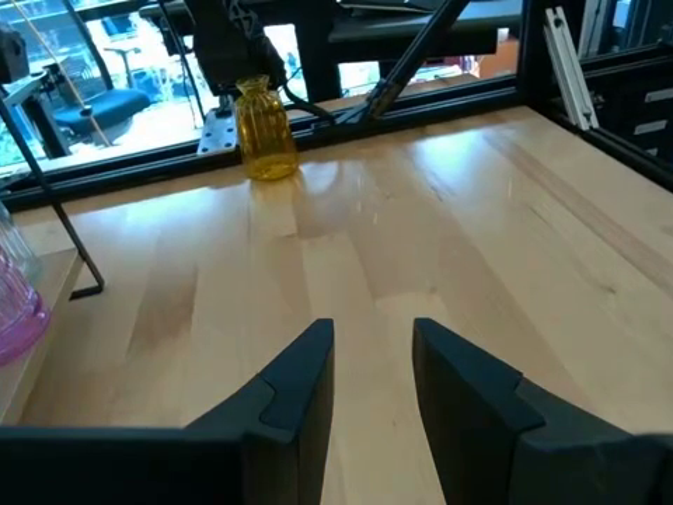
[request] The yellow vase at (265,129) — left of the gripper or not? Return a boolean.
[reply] true
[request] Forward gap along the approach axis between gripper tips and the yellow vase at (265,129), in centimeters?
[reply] roughly 41.5cm
